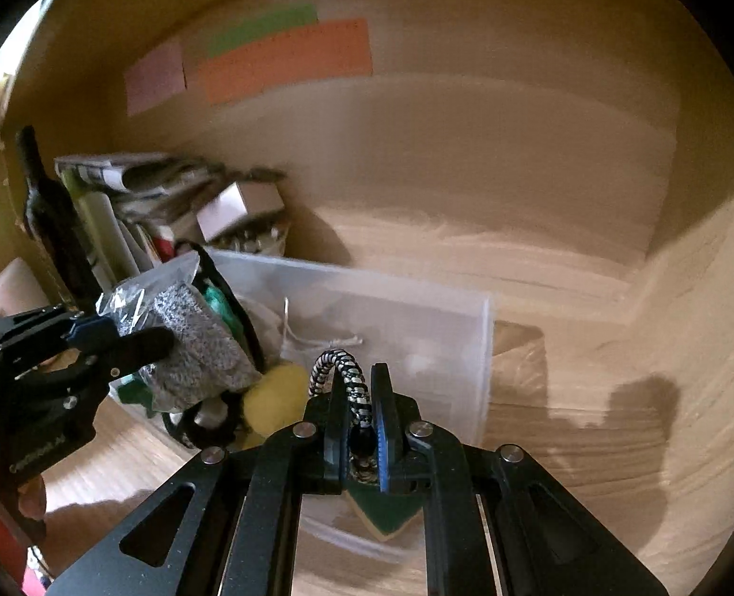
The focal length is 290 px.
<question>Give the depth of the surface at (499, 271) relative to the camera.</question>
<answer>It's 30.0 centimeters away.</answer>
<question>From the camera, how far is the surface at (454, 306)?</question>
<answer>The surface at (454, 306) sits about 19.0 centimeters away.</answer>
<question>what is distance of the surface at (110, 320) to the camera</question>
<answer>About 11.7 centimeters.</answer>
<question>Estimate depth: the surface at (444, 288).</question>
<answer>Roughly 18.4 centimeters from the viewpoint.</answer>
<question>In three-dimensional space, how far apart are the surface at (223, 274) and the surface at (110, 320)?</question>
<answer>Best guess: 14.6 centimeters.</answer>
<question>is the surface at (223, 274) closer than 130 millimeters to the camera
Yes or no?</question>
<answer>No.</answer>
